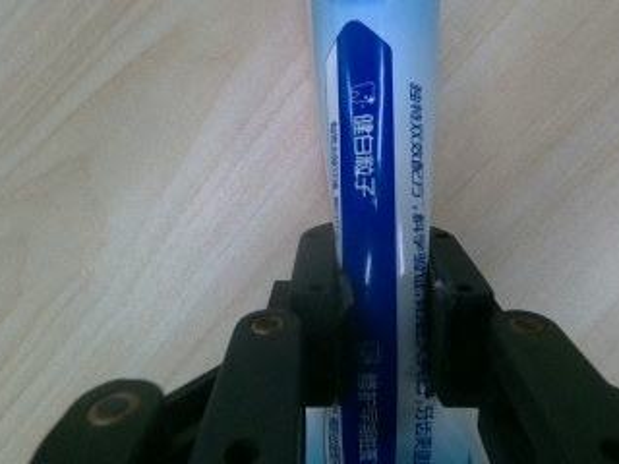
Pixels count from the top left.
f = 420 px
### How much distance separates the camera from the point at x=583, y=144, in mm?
120 mm

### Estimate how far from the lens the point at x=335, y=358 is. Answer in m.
0.074 m

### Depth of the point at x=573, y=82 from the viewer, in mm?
119 mm

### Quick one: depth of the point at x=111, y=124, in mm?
127 mm

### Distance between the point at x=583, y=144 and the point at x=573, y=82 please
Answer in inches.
0.7 in

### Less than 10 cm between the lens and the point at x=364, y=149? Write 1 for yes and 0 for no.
1

